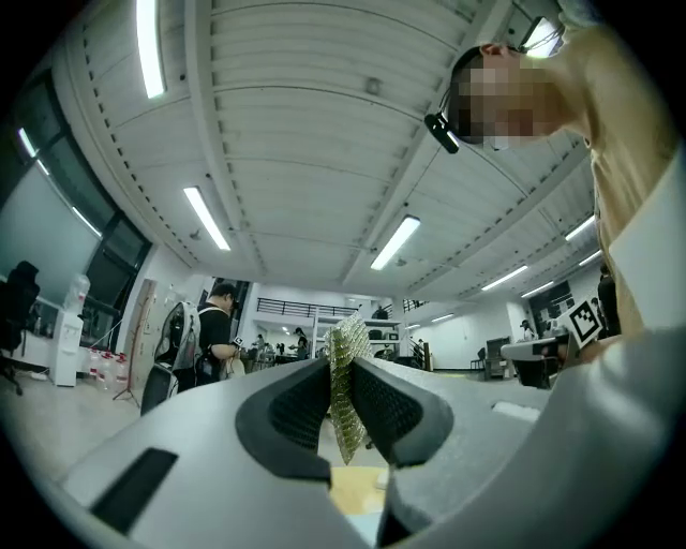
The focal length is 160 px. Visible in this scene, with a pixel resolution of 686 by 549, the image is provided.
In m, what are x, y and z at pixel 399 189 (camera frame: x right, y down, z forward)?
(0.594, -0.935, 1.545)

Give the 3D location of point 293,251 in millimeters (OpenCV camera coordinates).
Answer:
(-937, -496, 2973)

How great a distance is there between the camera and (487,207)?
1787mm

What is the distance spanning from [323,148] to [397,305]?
378.4 centimetres

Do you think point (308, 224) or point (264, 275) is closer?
point (308, 224)

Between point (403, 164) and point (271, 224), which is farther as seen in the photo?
point (271, 224)

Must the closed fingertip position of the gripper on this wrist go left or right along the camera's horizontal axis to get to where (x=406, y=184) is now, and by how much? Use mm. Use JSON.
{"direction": "right", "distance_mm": 657}

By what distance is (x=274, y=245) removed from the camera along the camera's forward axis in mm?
2804

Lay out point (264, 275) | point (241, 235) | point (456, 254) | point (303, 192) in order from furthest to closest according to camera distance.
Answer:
point (264, 275), point (456, 254), point (241, 235), point (303, 192)

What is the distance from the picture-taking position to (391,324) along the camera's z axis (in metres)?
3.458

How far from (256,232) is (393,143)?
2.329 m

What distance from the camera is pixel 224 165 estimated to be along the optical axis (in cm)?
135.4

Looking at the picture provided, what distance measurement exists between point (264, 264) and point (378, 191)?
281.9 centimetres

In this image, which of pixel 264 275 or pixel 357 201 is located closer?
pixel 357 201

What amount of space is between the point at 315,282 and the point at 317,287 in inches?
5.64

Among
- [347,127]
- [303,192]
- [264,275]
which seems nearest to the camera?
[347,127]

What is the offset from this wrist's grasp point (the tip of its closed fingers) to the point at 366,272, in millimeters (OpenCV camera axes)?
(521, -163, 3579)

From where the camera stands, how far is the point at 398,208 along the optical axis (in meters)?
2.017

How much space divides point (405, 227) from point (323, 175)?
113.5cm

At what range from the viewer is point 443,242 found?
2.594 meters

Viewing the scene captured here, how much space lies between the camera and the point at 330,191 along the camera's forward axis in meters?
1.828

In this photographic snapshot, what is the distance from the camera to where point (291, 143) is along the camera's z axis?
4.237ft

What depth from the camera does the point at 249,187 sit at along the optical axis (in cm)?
170.9

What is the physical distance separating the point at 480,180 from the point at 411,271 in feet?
7.846

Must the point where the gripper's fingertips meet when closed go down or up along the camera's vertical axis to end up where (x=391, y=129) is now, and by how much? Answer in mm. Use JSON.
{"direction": "up", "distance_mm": 1419}

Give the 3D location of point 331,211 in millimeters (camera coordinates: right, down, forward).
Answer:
(-152, -901, 2125)

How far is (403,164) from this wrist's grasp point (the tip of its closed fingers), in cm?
187.1
